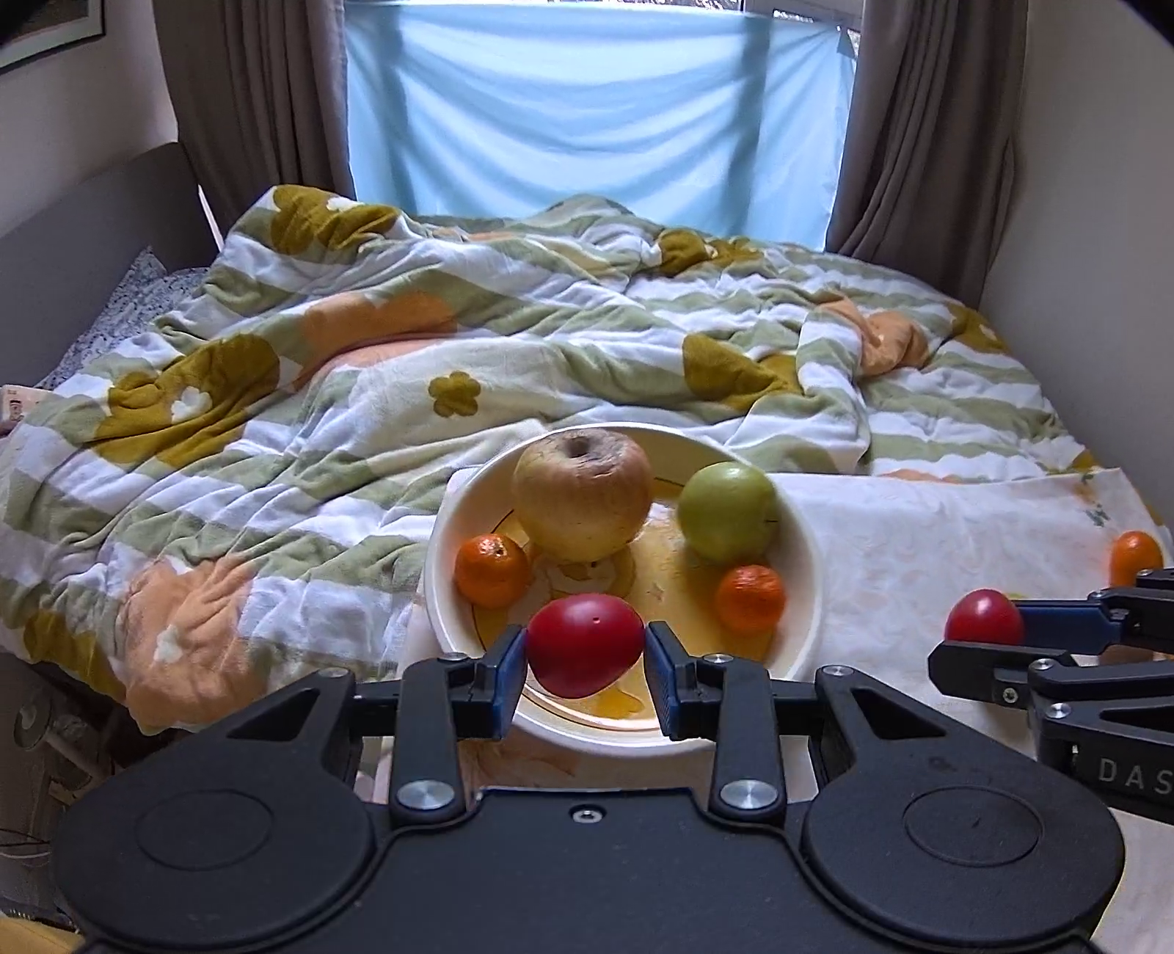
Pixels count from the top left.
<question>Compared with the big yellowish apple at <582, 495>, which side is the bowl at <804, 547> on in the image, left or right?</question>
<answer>right</answer>
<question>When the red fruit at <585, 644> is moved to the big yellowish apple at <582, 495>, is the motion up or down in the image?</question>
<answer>up</answer>
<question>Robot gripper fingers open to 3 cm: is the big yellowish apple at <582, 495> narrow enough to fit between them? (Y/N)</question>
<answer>N</answer>
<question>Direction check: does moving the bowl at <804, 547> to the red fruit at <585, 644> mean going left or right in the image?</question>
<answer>left</answer>
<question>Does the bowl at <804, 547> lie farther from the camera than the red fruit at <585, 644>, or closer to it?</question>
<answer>farther</answer>
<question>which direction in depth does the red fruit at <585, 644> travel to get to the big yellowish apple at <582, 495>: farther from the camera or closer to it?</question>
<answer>farther</answer>
